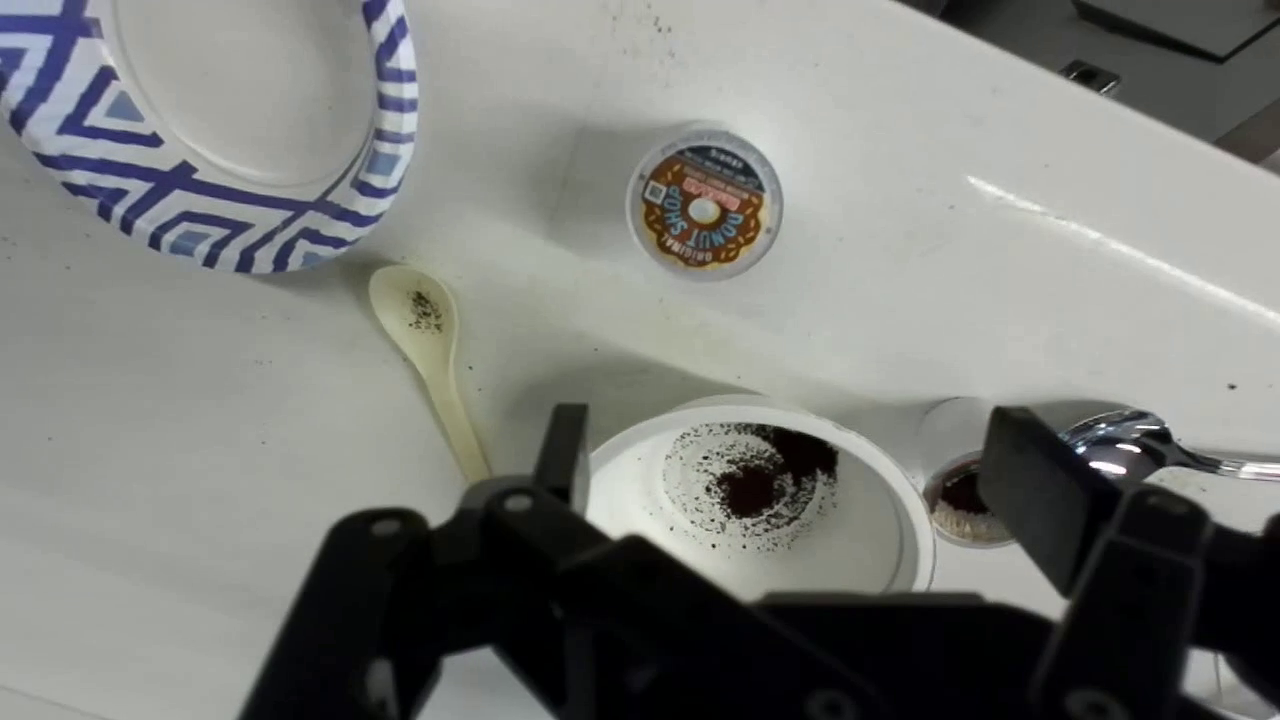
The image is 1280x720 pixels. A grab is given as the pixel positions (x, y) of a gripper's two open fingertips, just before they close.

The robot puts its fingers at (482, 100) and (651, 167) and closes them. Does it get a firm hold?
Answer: No

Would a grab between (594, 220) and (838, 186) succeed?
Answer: Yes

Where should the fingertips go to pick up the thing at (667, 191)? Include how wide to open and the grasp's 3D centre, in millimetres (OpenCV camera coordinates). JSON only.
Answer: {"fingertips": [[607, 170], [809, 204]], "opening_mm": 71, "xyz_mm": [22, -61, 255]}

